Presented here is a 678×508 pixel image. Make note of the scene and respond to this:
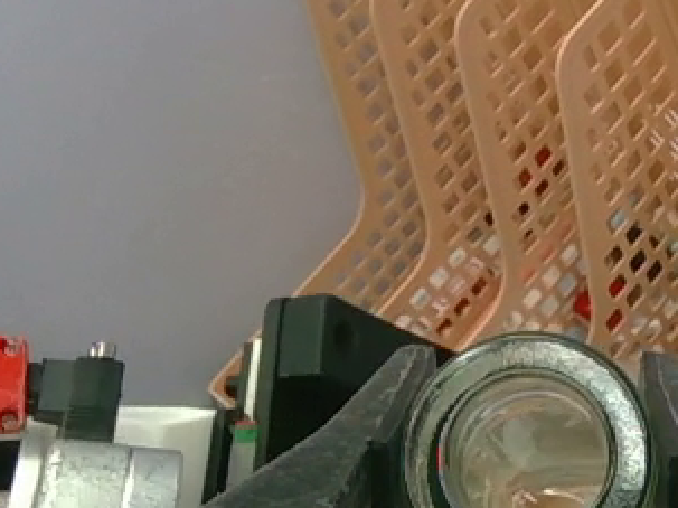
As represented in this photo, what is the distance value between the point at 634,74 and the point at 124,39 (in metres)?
0.328

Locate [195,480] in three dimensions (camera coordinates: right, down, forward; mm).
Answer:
(-27, 45, 207)

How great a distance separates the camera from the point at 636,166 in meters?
0.542

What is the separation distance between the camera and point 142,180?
0.716 meters

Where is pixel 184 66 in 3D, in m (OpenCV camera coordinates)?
(-0.097, -0.124, 0.684)

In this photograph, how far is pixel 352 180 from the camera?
0.782 m

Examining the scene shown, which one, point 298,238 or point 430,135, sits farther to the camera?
point 298,238

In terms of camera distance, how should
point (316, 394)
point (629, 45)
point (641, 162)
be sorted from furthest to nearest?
point (641, 162), point (629, 45), point (316, 394)

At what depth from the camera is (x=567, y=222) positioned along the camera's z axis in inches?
25.44

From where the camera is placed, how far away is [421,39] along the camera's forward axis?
0.625m

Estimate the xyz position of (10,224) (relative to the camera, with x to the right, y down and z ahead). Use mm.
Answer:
(-206, -19, 698)

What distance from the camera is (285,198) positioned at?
76.7cm

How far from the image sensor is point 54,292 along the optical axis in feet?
2.412

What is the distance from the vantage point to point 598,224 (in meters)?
0.540

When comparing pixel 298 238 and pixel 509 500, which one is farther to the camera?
pixel 298 238

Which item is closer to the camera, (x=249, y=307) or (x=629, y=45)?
(x=629, y=45)

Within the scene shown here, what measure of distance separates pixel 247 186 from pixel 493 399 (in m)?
0.643

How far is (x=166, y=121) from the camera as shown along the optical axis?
70.0 centimetres

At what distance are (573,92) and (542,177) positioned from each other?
13.0cm

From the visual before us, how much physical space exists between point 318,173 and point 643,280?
282 mm

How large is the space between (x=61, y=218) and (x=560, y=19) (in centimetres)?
35.9

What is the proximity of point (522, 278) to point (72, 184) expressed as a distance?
302 millimetres

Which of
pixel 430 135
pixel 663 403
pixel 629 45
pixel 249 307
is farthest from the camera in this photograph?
pixel 249 307
